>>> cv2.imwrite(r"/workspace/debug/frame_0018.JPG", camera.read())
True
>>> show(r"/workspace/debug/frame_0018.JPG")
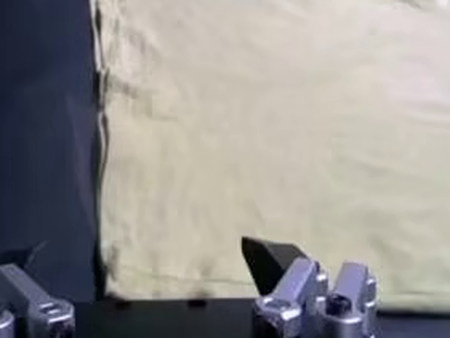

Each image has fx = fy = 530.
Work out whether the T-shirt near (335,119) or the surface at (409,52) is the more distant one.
the surface at (409,52)

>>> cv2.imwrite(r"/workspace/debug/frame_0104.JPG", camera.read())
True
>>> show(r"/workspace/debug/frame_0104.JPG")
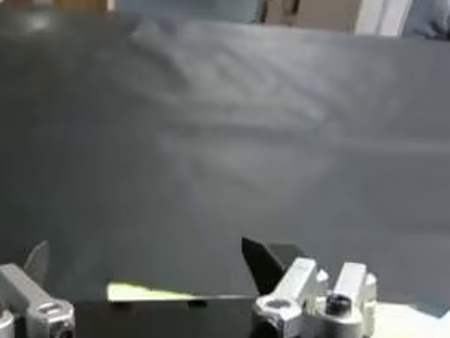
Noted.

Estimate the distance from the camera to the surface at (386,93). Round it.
18 inches

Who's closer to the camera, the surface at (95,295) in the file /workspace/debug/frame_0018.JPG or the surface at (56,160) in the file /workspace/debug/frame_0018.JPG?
the surface at (95,295) in the file /workspace/debug/frame_0018.JPG

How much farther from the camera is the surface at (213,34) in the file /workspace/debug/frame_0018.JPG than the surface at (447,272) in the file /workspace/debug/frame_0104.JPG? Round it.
6 inches

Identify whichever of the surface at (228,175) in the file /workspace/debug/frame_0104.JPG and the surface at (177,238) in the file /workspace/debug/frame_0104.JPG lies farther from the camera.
the surface at (228,175) in the file /workspace/debug/frame_0104.JPG

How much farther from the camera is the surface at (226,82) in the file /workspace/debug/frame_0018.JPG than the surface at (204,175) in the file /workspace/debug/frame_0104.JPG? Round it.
3 inches

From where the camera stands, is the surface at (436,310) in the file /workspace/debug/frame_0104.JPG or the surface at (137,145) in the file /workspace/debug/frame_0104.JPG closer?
the surface at (436,310) in the file /workspace/debug/frame_0104.JPG

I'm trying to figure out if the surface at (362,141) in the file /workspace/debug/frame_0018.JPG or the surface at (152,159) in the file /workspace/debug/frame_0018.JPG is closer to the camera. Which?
the surface at (152,159) in the file /workspace/debug/frame_0018.JPG

